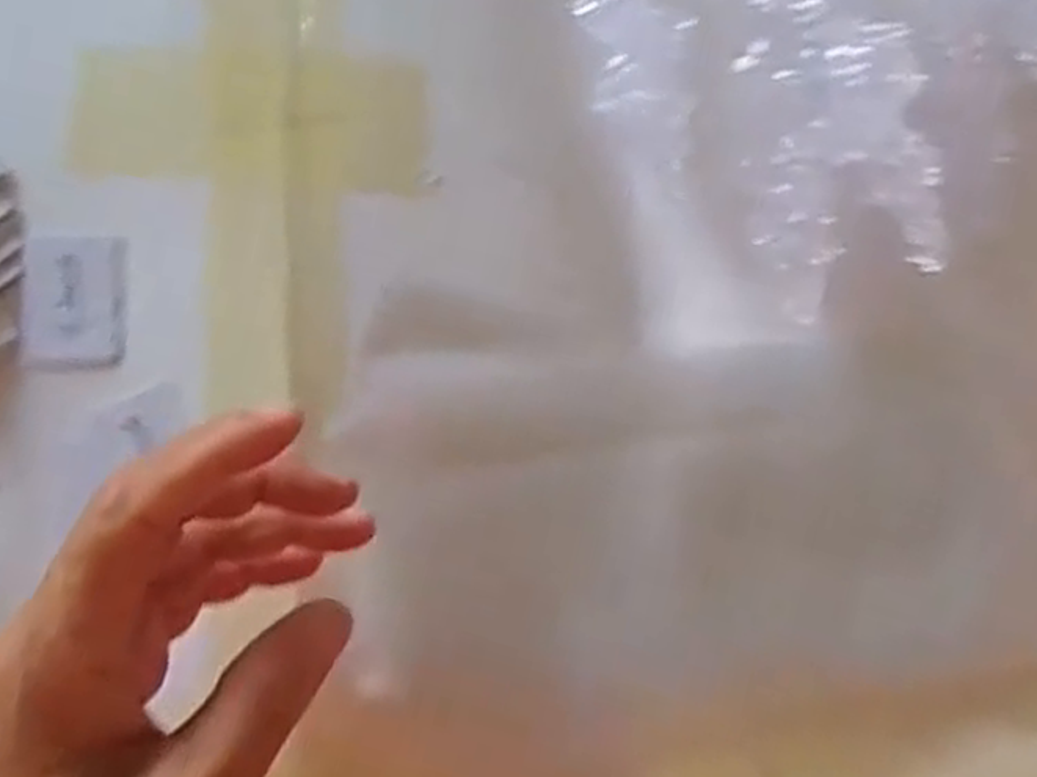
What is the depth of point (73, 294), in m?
0.379
